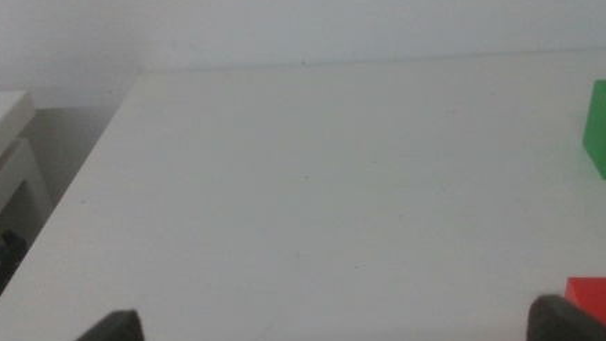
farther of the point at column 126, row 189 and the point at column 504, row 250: The point at column 126, row 189
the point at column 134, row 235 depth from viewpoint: 16 inches
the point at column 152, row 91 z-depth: 25 inches
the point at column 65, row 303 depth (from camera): 14 inches
